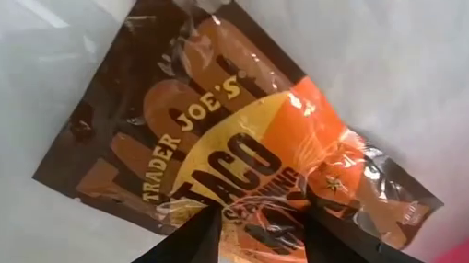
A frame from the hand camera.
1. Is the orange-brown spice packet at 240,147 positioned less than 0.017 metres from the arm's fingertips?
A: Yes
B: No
B
